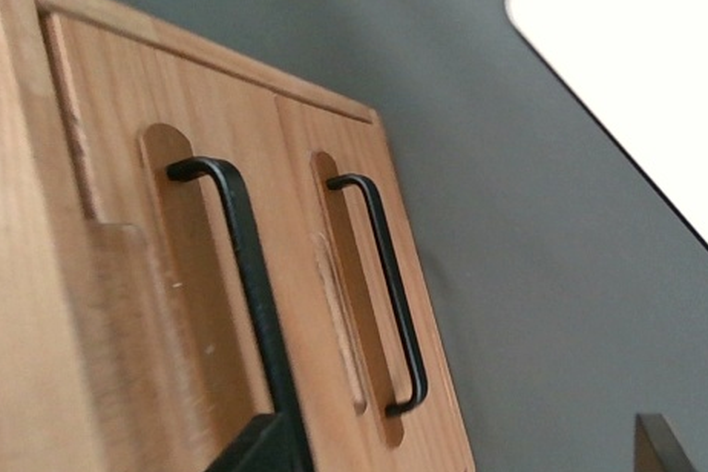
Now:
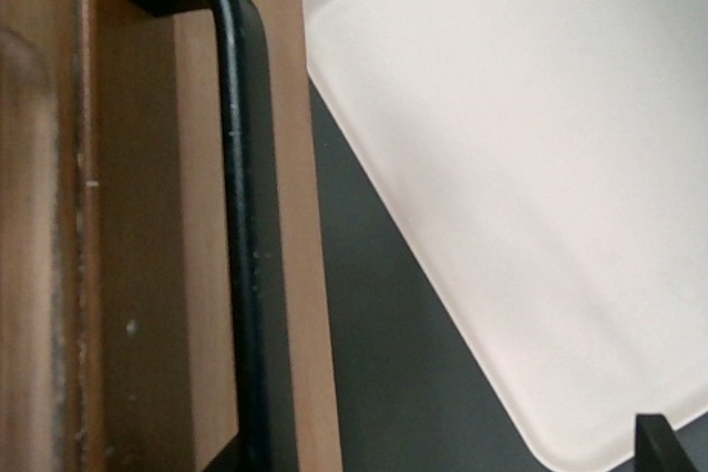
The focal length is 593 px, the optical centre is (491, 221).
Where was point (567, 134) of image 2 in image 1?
out of view
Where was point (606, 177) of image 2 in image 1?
out of view
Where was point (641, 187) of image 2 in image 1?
out of view
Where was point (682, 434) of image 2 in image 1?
out of view
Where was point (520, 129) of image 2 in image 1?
out of view
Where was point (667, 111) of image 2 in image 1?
out of view
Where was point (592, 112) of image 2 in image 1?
out of view
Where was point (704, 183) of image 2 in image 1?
out of view
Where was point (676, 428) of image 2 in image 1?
out of view
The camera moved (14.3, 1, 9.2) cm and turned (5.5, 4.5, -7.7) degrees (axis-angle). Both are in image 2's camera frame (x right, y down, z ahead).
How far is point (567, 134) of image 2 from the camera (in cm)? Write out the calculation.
Same point in image 1: out of view, so can't triangulate
Depth by eye ≈ 38.8 cm
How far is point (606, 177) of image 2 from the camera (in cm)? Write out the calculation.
Same point in image 1: out of view, so can't triangulate
Depth by eye ≈ 38.0 cm
